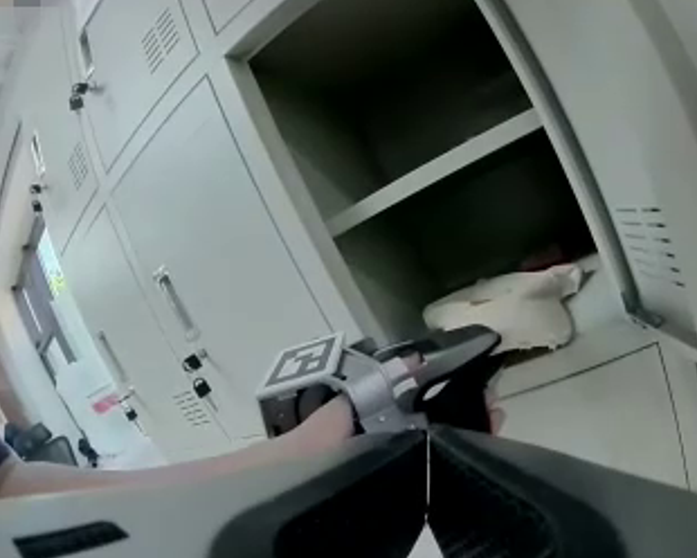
From this vantage point, how far off is the spot at (432, 136) in centimetres? Digits only. 62.7
What's the camera's distance to the spot at (142, 88) in centimetres? Digits only. 39.7
What's the length of the vector from the spot at (252, 52) to the spot at (498, 190) in centimetres? Digits only. 48.9
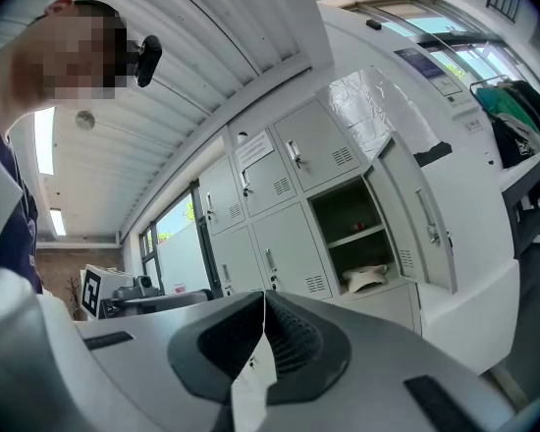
From this vantage point, how far off is the spot at (194, 186) in centimetres? Digits only. 209.8
What's the camera's distance to the spot at (210, 154) in centimetres? Digits only. 173.9
What's the length of the vector from the spot at (135, 218) to the spot at (376, 184) in centimetres? Digits only. 386.9
